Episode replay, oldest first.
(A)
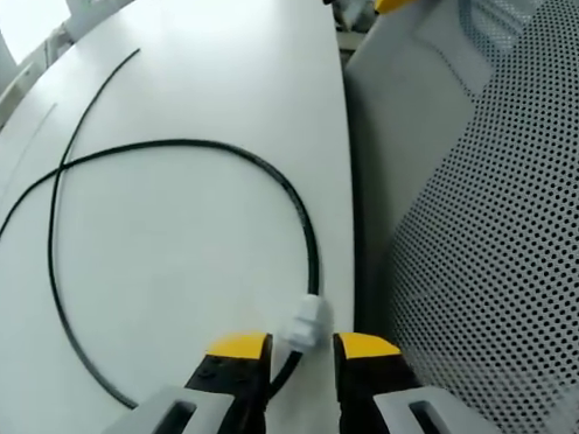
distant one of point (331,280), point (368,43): point (368,43)
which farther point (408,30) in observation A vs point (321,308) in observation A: point (408,30) in observation A
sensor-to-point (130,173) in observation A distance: 7.6 in
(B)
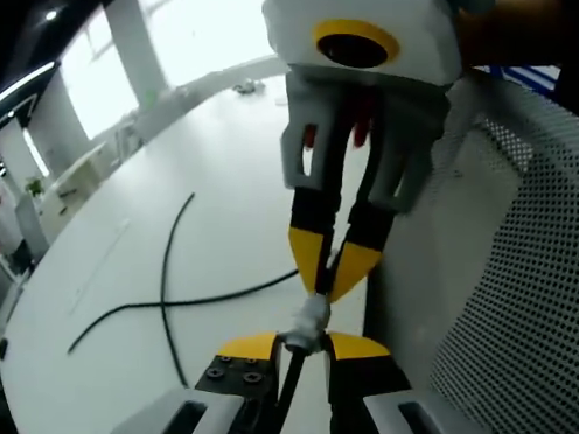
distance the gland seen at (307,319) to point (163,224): 18.4 in
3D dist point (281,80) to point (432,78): 63.2 in
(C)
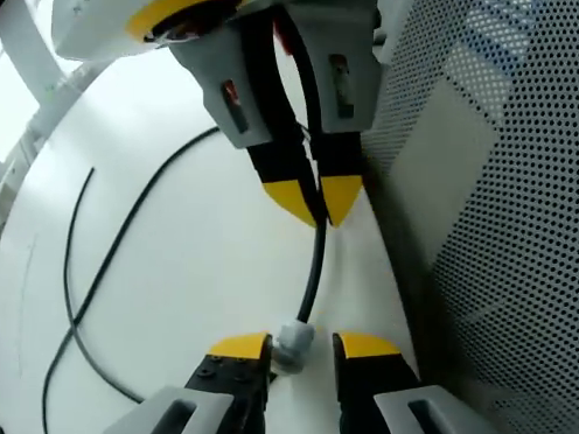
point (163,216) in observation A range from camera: 6.7 in
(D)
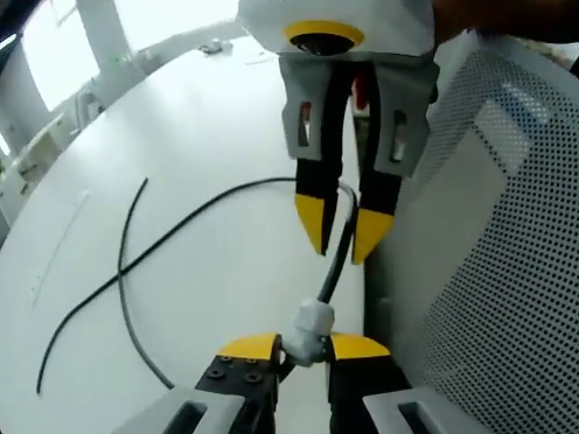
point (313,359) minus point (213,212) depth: -9.1 in
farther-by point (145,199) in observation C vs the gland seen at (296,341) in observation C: 4.5 in
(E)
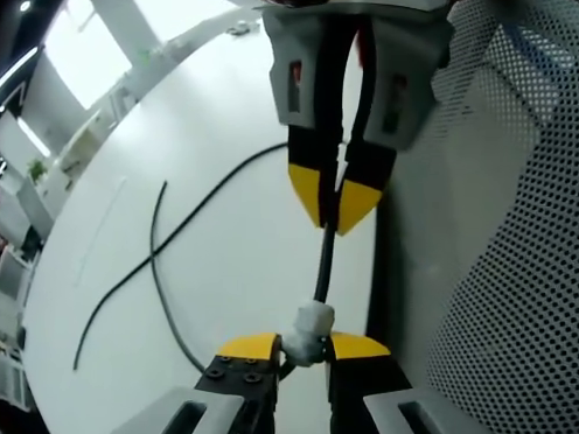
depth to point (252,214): 11.6 in
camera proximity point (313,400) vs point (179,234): point (313,400)
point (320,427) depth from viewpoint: 5.7 in
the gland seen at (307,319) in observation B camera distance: 4.6 in
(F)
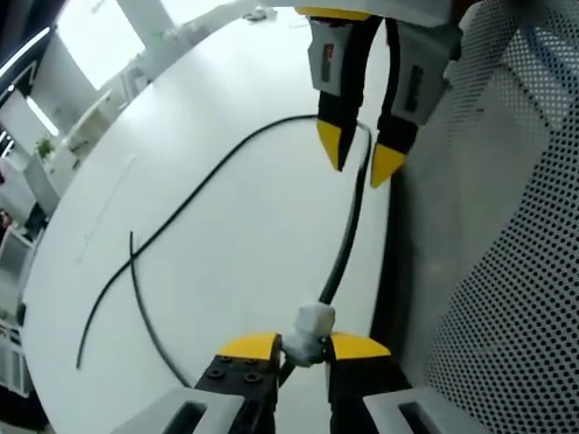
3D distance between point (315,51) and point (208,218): 9.6 in
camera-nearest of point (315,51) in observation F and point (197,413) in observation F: point (197,413) in observation F
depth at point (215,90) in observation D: 26.3 in
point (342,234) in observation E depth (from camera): 5.6 in
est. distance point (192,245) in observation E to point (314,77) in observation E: 10.4 in
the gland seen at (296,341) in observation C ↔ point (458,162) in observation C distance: 5.3 in
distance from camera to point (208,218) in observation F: 12.2 in
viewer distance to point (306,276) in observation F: 8.9 in
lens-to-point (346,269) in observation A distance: 5.9 in
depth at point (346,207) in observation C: 5.2 in
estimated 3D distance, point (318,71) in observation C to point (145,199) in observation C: 8.9 in
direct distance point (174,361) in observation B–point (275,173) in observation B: 15.7 in
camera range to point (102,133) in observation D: 27.2 in
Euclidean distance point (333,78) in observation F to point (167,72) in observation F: 54.4 in
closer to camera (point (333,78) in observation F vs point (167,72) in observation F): point (333,78) in observation F
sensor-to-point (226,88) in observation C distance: 3.8 in
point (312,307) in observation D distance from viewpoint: 4.4 in
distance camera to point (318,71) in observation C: 3.1 in
